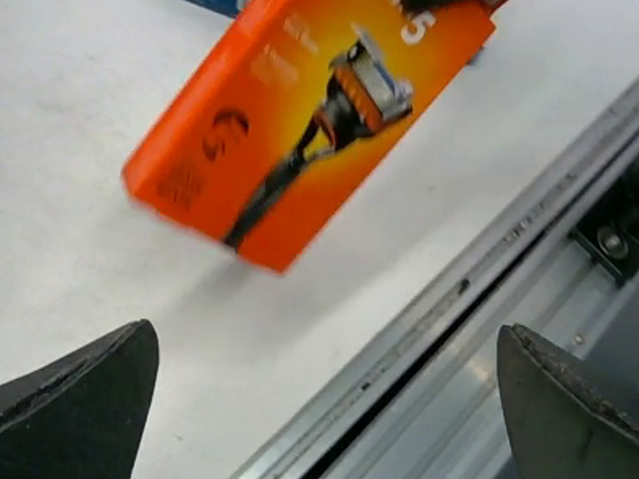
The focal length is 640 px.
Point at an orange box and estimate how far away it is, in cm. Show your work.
Pixel: (324, 72)
Opposite edges: (249, 1), (408, 125)
Size in the image = sqrt((408 - 249)^2 + (125 - 1)^2) = 202 px
Real size: about 9.8 cm
Depth = focal length * real size / size in the image = 640 * 9.8 / 202 = 31.0 cm
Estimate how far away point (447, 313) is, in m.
0.502
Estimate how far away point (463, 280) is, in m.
0.518
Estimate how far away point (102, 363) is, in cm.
11.6
